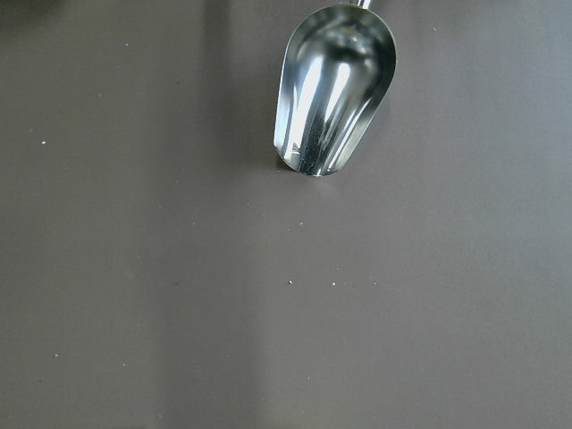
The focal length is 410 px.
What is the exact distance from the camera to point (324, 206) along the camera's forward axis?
38.9 centimetres

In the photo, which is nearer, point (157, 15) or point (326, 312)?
point (326, 312)

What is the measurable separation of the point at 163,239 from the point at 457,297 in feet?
0.913

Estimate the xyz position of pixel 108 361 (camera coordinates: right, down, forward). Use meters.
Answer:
(-0.166, 0.138, 0.384)

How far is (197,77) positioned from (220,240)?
16.1 cm

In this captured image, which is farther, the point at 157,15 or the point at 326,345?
the point at 157,15

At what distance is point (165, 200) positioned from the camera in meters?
0.395

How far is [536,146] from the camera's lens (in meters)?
0.387

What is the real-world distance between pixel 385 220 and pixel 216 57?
0.227 metres

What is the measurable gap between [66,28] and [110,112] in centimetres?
10.0

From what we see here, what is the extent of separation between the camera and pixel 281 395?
14.80 inches

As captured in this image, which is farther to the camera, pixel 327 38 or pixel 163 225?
pixel 163 225

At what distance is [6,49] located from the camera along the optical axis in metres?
0.413

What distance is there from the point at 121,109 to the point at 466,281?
0.366m

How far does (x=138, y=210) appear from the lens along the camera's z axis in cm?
39.5

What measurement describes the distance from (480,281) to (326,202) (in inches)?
6.22

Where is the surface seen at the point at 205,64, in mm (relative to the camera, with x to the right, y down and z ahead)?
(-80, -145, 404)

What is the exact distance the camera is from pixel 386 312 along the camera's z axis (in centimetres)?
37.9

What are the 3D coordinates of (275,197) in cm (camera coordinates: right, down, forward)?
(-1.1, -1.4, 39.1)

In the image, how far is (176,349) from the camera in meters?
0.383

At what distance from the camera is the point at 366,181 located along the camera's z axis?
39.0 cm
